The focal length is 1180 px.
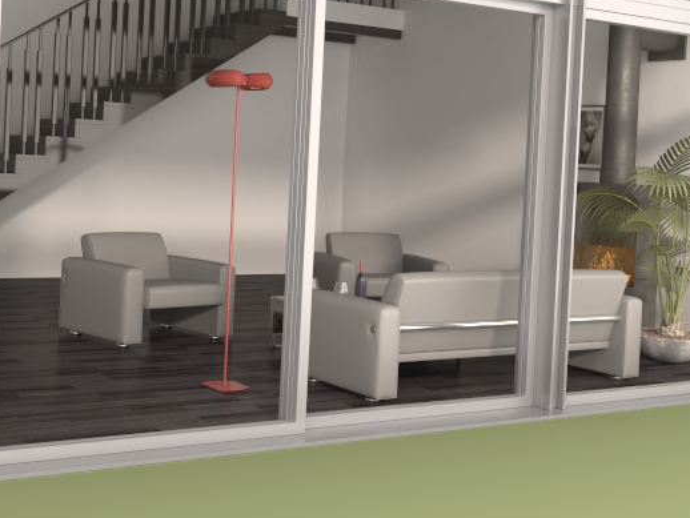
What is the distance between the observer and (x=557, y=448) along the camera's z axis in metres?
5.72

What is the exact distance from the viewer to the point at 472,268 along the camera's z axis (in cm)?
1196

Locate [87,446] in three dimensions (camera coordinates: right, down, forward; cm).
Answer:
(-109, 79, 501)

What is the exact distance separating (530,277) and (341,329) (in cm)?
110

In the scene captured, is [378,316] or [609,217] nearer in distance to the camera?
[378,316]

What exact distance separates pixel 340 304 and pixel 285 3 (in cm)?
605

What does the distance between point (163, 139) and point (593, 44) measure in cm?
462

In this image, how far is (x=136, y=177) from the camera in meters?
12.3

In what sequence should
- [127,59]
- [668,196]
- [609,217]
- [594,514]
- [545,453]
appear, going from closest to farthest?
1. [594,514]
2. [545,453]
3. [668,196]
4. [609,217]
5. [127,59]

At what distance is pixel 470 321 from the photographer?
689 centimetres

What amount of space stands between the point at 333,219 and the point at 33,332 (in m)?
5.90

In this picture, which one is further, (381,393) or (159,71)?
(159,71)

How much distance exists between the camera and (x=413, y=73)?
41.7 feet

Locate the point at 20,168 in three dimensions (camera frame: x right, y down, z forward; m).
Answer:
(-2.93, -0.82, 10.58)

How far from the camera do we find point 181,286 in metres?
8.06

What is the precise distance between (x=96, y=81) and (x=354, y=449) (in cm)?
644

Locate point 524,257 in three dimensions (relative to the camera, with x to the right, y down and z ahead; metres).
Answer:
(0.99, -0.01, 6.55)

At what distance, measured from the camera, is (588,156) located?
1062 centimetres

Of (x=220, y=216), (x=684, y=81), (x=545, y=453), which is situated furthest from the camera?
(x=220, y=216)

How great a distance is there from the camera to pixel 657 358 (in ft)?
27.9

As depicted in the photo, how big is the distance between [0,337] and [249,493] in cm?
393

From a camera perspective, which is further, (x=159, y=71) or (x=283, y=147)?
(x=283, y=147)

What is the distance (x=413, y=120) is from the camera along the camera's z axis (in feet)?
41.7
